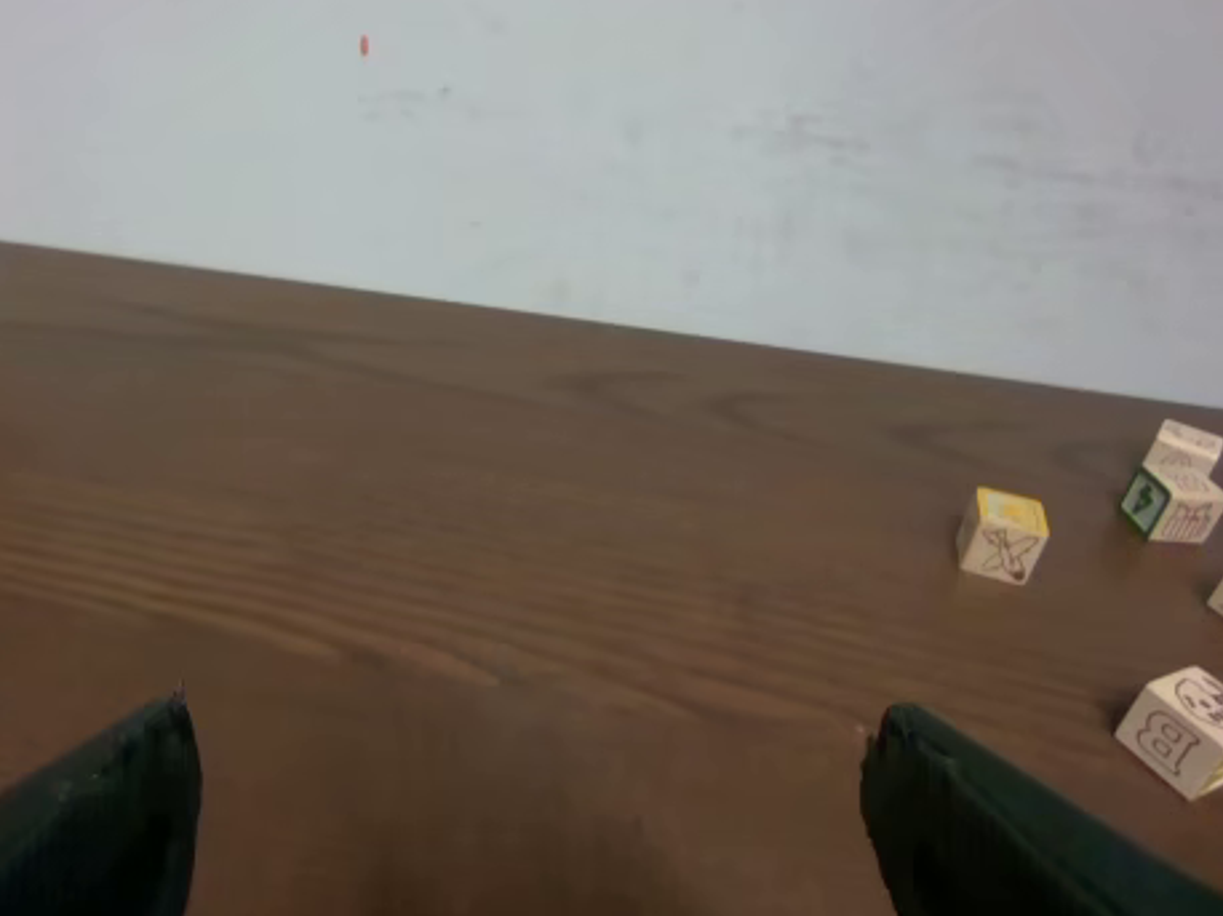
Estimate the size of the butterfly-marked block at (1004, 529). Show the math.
Actual size ≈ 3.8 cm
Edges: (992, 575), (1014, 495)
Size in the image = √((1014 − 992)² + (575 − 495)²) = 83 px
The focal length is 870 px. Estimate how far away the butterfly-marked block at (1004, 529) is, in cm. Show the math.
Depth = focal length × actual size / size in the image = 870 × 3.8 / 83 = 39.8 cm
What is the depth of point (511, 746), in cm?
30.0
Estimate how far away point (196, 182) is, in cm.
61.3
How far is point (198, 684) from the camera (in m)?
0.312
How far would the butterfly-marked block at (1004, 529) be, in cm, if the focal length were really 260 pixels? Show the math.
Depth = focal length × actual size / size in the image = 260 × 3.8 / 83 = 11.9 cm
